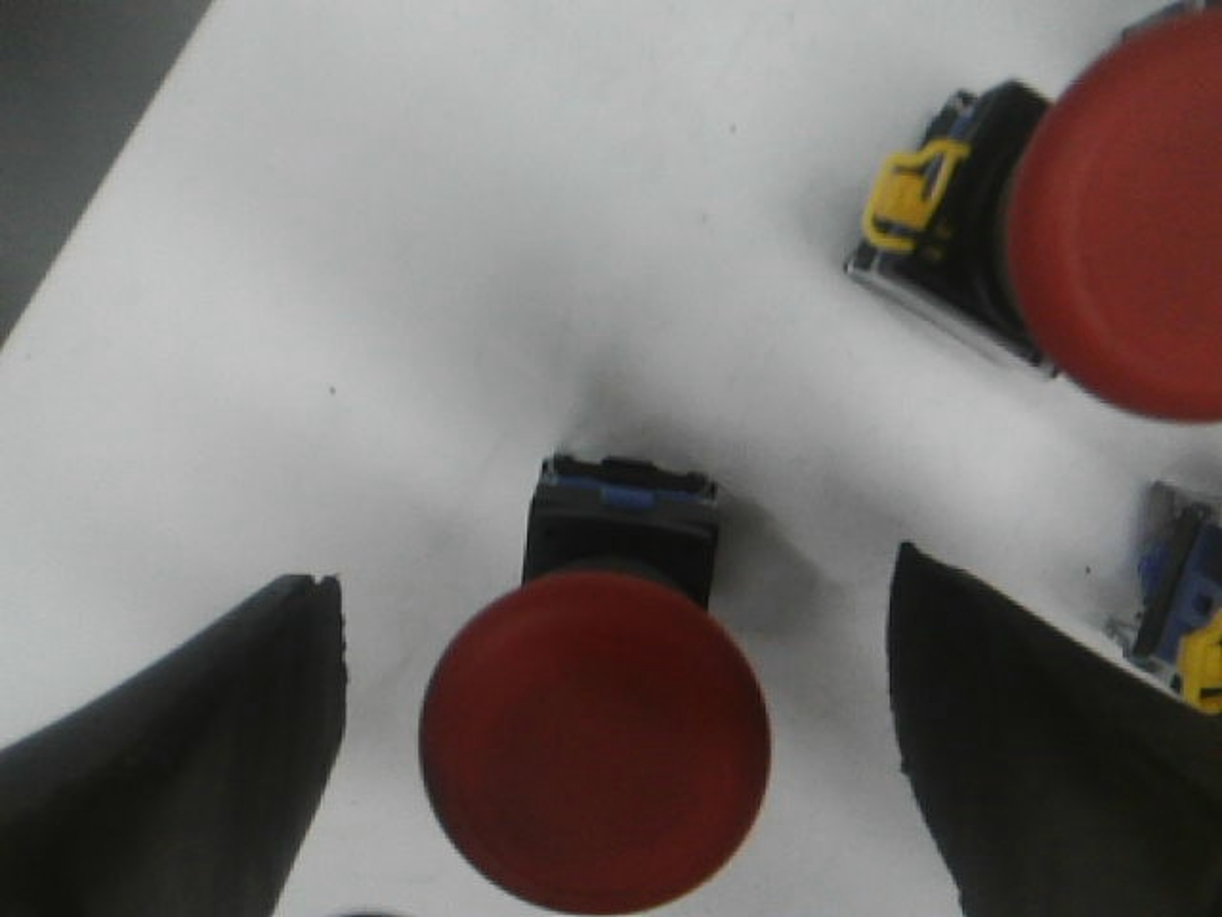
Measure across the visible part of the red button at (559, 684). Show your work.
Real size ≈ 3.6 cm
Opposite edges: (428, 684), (758, 684)
Size in pixels = 758 − 428 = 330 px
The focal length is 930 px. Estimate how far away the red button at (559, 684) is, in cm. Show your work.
Depth = focal length × real size / size in pixels = 930 × 3.6 / 330 = 10.1 cm
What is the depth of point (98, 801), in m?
0.067
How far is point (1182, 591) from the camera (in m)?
0.151
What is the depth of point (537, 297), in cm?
16.6
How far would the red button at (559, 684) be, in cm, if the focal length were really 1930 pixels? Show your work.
Depth = focal length × real size / size in pixels = 1930 × 3.6 / 330 = 21.1 cm
